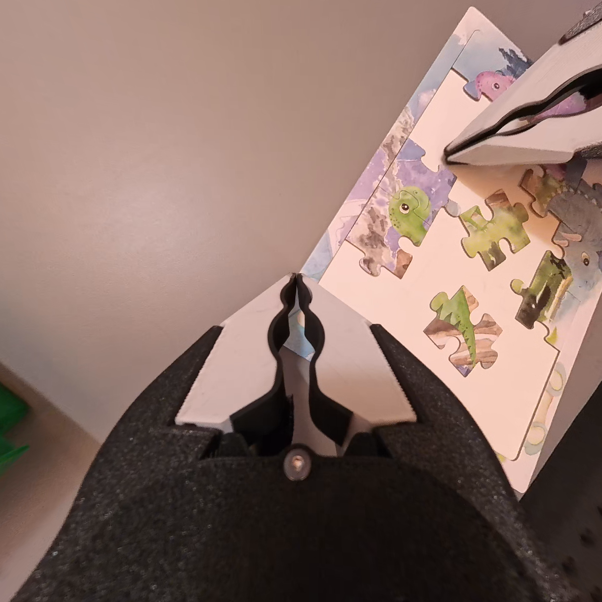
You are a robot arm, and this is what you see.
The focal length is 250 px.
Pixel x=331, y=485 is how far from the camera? 4.9 cm
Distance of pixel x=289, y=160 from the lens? 16.2 cm
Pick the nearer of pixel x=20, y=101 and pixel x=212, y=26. pixel x=20, y=101
